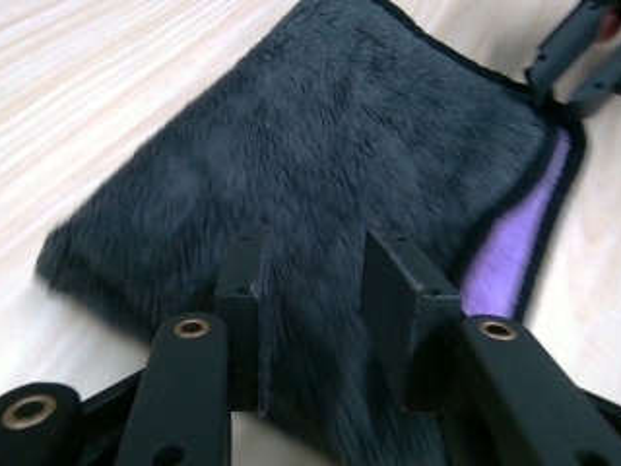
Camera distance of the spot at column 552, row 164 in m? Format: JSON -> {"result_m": 0.208}
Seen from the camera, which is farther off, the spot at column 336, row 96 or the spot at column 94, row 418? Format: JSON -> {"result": "spot at column 336, row 96"}
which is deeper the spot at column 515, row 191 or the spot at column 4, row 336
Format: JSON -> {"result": "spot at column 515, row 191"}
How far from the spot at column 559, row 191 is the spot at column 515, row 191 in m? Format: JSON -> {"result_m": 0.030}
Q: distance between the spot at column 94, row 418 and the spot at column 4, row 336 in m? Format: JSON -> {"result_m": 0.100}
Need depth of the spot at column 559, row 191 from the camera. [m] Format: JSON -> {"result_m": 0.206}
